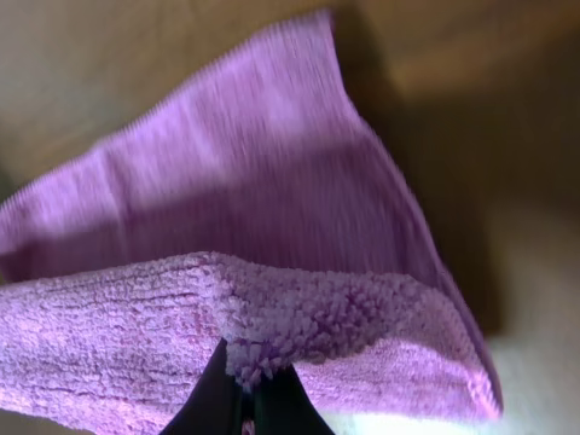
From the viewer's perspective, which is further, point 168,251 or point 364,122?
point 168,251

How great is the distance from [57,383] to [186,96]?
154mm

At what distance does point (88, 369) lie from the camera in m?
0.173

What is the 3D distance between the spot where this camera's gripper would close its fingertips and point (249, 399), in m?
0.026

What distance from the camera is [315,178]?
154mm

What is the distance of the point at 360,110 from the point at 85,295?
5.81 inches

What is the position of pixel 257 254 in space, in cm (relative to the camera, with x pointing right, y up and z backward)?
(-1.4, -1.6, -16.9)

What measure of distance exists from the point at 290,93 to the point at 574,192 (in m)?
0.097

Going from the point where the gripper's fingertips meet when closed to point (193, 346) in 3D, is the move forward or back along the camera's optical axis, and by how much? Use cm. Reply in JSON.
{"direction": "forward", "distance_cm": 5.3}

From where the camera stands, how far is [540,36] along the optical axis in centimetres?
12.3

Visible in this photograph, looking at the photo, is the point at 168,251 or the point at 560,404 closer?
the point at 560,404

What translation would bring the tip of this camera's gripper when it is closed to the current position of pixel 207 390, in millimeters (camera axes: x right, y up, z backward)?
(-4, 4, 27)

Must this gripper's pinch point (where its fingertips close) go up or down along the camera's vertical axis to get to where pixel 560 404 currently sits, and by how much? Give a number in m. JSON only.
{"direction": "down", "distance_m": 0.022}

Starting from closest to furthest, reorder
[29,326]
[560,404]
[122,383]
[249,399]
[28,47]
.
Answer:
[249,399] → [560,404] → [122,383] → [29,326] → [28,47]

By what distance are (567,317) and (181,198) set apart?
0.153 meters

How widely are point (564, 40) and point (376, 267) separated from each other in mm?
87

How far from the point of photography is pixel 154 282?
0.525 feet

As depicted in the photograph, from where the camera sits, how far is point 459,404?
134 mm

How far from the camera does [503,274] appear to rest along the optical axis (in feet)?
0.431

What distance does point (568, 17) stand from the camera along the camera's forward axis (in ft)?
0.392

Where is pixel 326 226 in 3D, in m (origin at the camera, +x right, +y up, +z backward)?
(0.014, -0.003, -0.153)

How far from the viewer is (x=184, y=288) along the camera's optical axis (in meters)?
0.151

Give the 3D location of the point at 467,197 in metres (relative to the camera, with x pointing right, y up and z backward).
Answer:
(0.057, 0.007, -0.135)

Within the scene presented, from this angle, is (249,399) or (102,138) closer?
(249,399)

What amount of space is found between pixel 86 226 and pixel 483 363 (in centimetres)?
21.4

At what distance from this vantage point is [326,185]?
5.97 inches

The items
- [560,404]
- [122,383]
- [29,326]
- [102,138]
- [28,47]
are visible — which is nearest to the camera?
[560,404]
